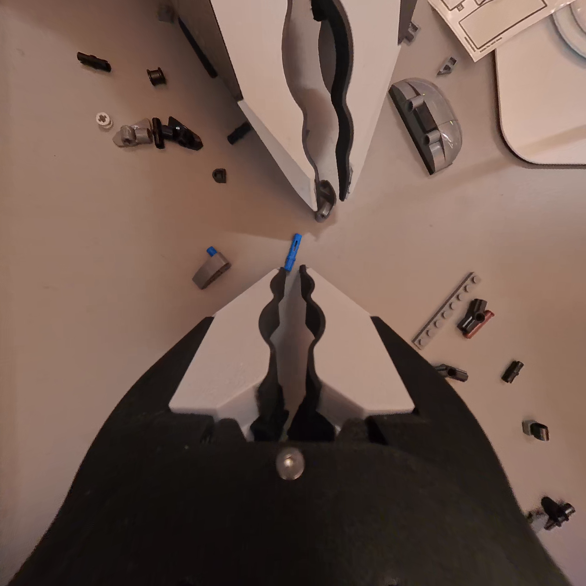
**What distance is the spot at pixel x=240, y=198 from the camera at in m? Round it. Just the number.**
0.16

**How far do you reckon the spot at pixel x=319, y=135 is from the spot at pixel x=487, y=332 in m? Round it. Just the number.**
0.18

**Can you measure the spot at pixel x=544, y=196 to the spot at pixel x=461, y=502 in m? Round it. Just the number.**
0.23

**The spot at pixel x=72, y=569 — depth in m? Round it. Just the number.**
0.04

